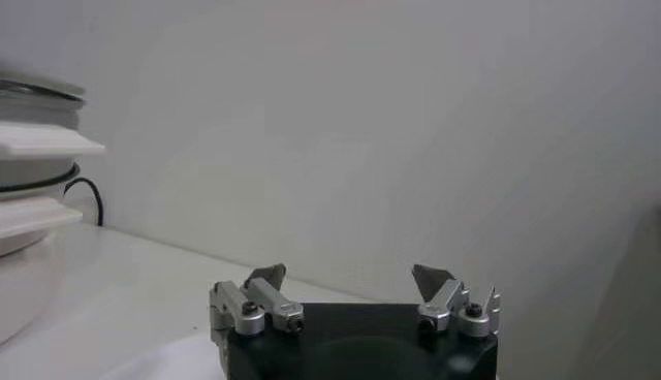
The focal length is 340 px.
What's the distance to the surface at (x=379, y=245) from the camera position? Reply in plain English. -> From the viewpoint of this photo, the surface at (x=379, y=245) is 54.5 cm away.
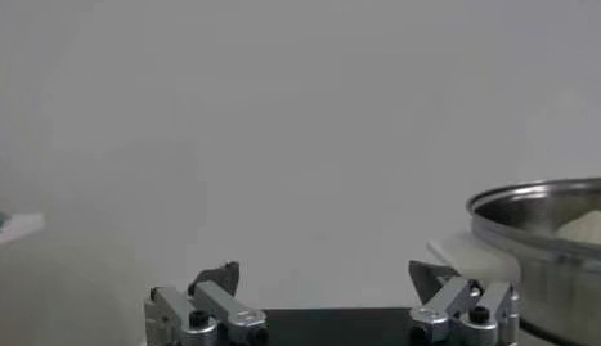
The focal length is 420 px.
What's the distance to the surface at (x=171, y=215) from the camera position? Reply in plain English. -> From the viewpoint of this photo, the surface at (x=171, y=215) is 67.1 cm away.
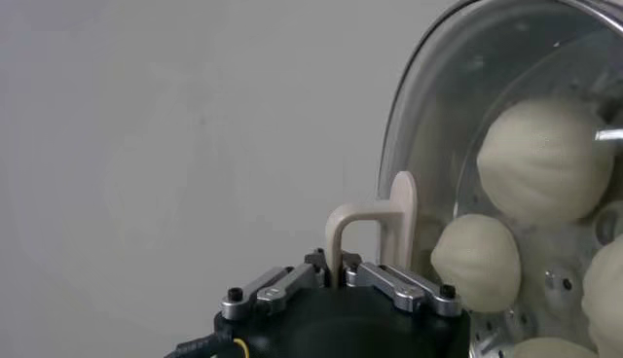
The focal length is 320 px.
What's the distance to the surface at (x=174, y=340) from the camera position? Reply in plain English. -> From the viewpoint of this photo, the surface at (x=174, y=340) is 48.6 cm away.
